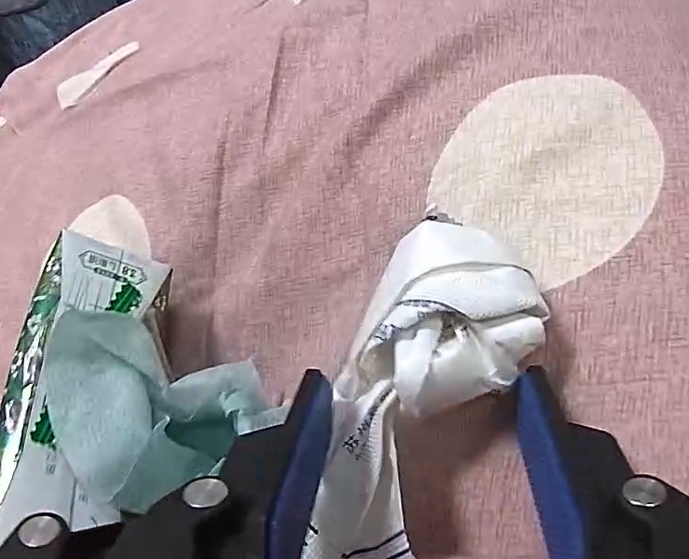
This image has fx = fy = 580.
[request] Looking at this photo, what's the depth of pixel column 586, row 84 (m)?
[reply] 0.153 metres
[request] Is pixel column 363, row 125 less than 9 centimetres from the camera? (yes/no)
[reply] no
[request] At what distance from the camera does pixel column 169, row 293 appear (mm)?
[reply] 212 millimetres
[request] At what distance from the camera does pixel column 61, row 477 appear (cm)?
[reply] 14.2 centimetres
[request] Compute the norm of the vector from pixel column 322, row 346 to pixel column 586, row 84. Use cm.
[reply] 11.6 centimetres
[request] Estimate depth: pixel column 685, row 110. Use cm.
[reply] 13.8 centimetres
